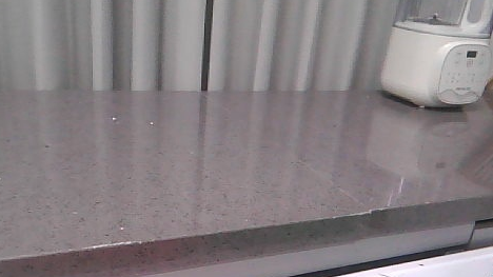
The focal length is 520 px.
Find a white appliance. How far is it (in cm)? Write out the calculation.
Location: (438, 58)
Endpoints: (391, 35), (490, 50)
Span in pixels = sqrt((490 - 391)^2 + (50 - 35)^2) = 100 px
True span: about 23.9 cm
Depth = focal length * true span / span in pixels = 520 * 23.9 / 100 = 124.3 cm
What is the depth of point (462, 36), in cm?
116.4
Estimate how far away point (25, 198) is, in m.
0.596
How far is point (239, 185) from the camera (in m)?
0.692
